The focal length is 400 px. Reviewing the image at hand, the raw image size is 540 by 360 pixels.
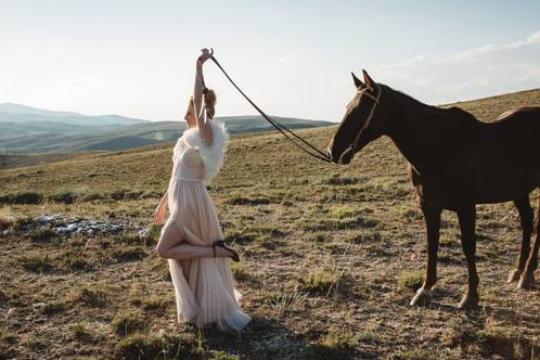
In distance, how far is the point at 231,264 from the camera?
24.2 feet

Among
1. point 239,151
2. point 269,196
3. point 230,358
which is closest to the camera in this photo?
point 230,358

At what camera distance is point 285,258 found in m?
7.91

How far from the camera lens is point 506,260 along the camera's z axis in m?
7.75

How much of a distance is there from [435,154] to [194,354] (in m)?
3.82

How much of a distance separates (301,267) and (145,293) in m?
2.80

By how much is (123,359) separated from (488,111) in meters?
42.8

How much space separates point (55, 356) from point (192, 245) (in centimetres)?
191

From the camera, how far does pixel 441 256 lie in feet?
25.4

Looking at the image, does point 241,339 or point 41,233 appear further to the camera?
point 41,233

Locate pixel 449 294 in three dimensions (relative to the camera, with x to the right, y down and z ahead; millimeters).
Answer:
(2692, 1725, 6201)

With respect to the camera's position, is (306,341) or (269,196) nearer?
(306,341)

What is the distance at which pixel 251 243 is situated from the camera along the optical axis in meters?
8.96

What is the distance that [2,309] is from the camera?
5.45 m

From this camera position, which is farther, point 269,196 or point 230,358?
point 269,196

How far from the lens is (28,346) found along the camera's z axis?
4473 mm

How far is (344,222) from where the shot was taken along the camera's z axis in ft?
34.7

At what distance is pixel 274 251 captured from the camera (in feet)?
27.6

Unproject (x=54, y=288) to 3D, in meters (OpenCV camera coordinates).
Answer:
(-3.46, 1.75, 6.22)

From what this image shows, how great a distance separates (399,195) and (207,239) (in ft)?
39.4

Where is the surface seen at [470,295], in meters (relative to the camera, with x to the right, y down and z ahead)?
(2.72, 1.58, 5.63)

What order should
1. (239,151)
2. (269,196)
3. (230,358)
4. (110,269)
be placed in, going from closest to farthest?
(230,358) → (110,269) → (269,196) → (239,151)

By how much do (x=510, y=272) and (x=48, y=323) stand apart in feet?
23.6
